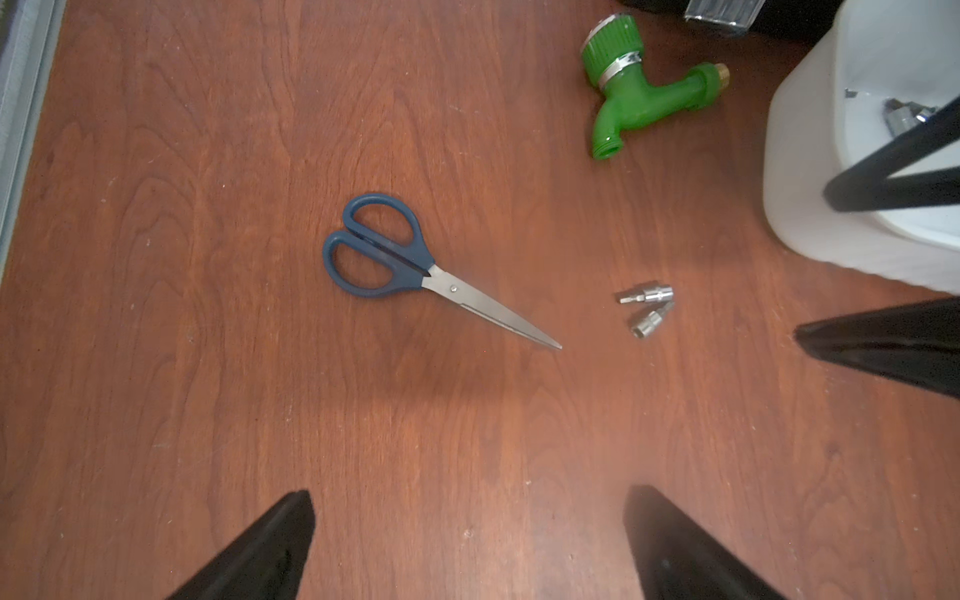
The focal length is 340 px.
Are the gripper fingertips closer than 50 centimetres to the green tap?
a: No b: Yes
b
